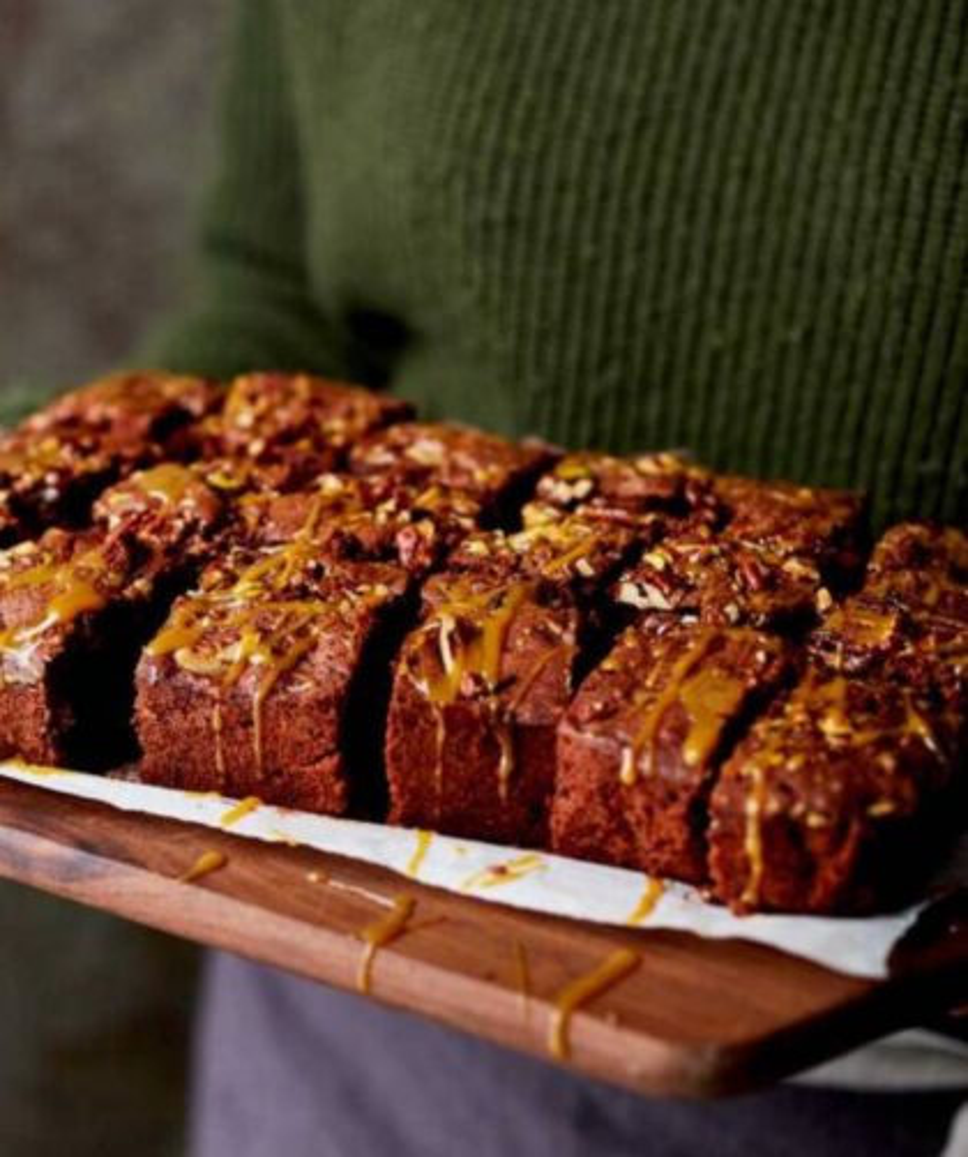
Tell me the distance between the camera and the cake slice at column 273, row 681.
62.4 centimetres

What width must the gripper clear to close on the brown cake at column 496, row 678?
4.0 centimetres

